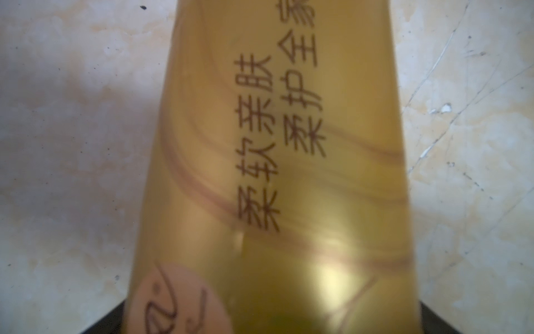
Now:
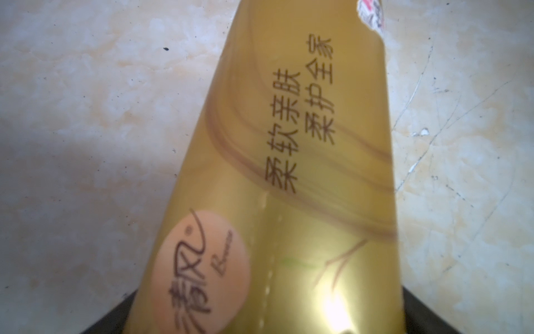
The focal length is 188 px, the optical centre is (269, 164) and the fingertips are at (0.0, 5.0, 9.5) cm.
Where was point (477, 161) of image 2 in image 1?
[508, 144]
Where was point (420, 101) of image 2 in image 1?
[446, 69]
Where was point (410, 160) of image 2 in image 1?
[424, 142]
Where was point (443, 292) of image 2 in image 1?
[441, 289]
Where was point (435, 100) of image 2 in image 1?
[466, 66]
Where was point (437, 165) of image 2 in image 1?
[455, 149]
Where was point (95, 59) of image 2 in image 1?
[66, 23]
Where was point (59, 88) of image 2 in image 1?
[33, 59]
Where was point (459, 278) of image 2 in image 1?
[462, 276]
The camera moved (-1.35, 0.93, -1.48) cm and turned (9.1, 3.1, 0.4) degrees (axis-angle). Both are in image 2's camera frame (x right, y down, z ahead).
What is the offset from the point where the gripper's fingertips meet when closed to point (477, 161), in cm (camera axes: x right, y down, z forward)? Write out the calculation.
In image 1: (508, 144)
Lens distortion: small, but non-square pixels can throw off triangulation
Depth by eye ≈ 14.2 cm
Right of the camera = (x - centre x) * depth / focal length = (477 - 269) * 14.2 / 188 = 15.7 cm
Down from the camera = (y - centre y) * depth / focal length = (161 - 164) * 14.2 / 188 = -0.2 cm
Offset = (right, down, depth) - fingertips = (15.7, -0.2, 14.2) - (0.0, 5.0, 9.5) = (15.7, -5.2, 4.7) cm
Is that point where the fingertips would close? no
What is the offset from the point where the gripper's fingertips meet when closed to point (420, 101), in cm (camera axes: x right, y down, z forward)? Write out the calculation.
In image 1: (446, 69)
Lens distortion: small
Without the rotation = (446, 69) rotated by (-9.1, -3.1, -0.4) degrees = (417, 106)
Shift in y = 106 - 101 = 5 px, too small to triangulate
Depth by eye ≈ 15.9 cm
Right of the camera ≈ 12.8 cm
Down from the camera ≈ -5.0 cm
Offset = (right, down, depth) - fingertips = (12.8, -5.0, 15.9) - (0.0, 5.0, 9.5) = (12.8, -10.0, 6.4) cm
Is that point where the fingertips would close? no
